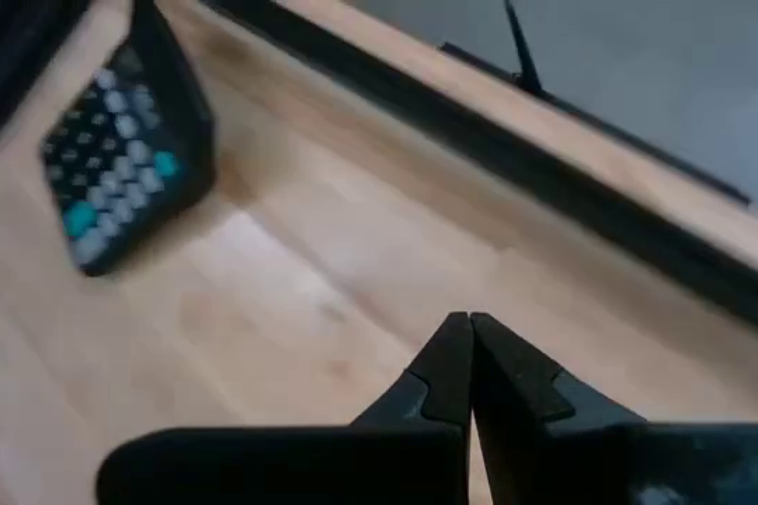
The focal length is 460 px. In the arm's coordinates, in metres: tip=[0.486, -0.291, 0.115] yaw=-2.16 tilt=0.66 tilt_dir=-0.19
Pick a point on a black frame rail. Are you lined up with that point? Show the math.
Black frame rail: at (545, 184)
Spot straight below the gripper: (522, 349)
Gap right in the picture ≈ 0.015 m
Gap up in the picture ≈ 0.076 m
Picture right, in the arm's axes = (cos(yaw), sin(yaw)) = (cos(-2.16), sin(-2.16)) = (-0.556, -0.831)
Picture up, in the arm's axes = (-sin(yaw), cos(yaw)) = (0.831, -0.556)
Move = gap right · picture right + gap up · picture up = 0.015 · (-0.556, -0.831) + 0.076 · (0.831, -0.556) = (0.055, -0.055) m
Target = tip + move = (0.486, -0.291) + (0.055, -0.055) = (0.541, -0.346) m
Length of the move = √(0.055² + (-0.055)²) = 0.078 m
Lined up (within 0.02 m)? 0.078 ≥ 0.02, so no
